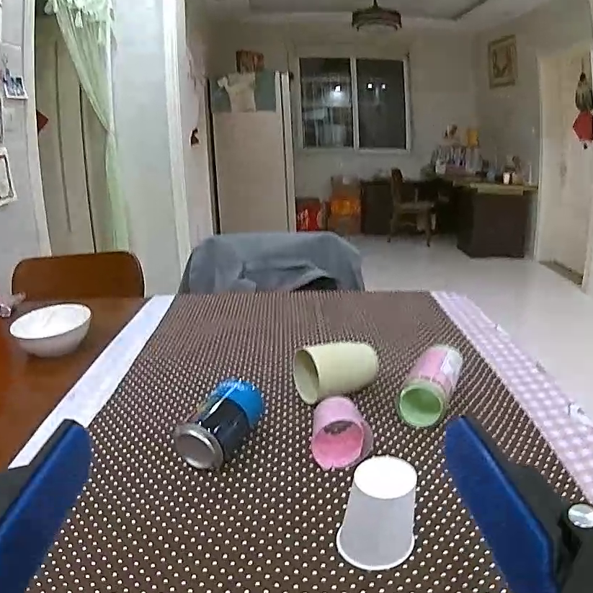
Can you see whether the white paper cup at pixel (375,535) or the pink cup at pixel (343,438) is farther from the camera? Use a full sentence.

Comparing the white paper cup at pixel (375,535) with the pink cup at pixel (343,438), the object at greater depth is the pink cup.

What gripper opening do I need for the blue-capped container at pixel (211,438) (mm)? Use a full sentence.

The width across the blue-capped container at pixel (211,438) works out to 66mm.

